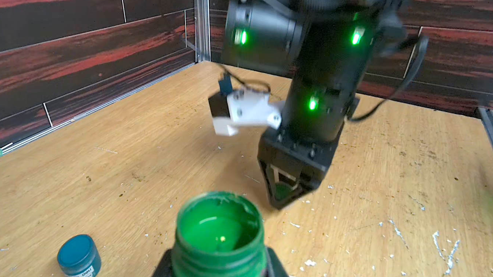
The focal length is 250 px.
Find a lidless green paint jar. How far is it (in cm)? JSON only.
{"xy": [219, 257], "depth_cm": 6.6}
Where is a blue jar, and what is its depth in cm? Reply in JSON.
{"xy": [78, 257], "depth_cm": 23.7}
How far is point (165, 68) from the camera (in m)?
0.749
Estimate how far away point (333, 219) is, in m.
0.310
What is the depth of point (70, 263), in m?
0.234
